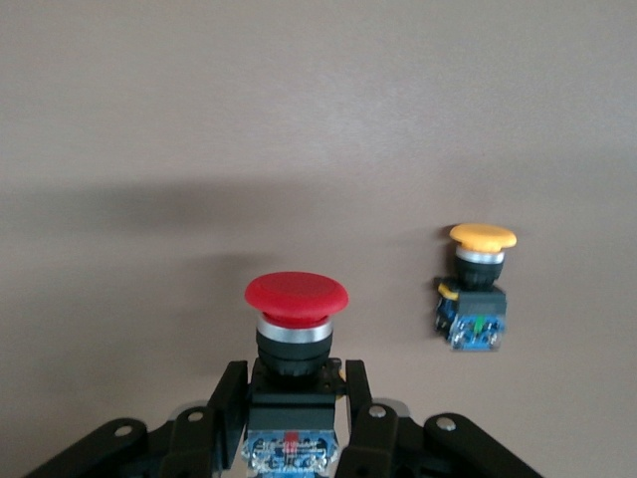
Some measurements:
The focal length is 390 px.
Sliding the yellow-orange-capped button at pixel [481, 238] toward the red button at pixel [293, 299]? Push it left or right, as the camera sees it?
left
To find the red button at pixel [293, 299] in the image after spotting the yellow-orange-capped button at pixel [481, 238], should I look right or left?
left
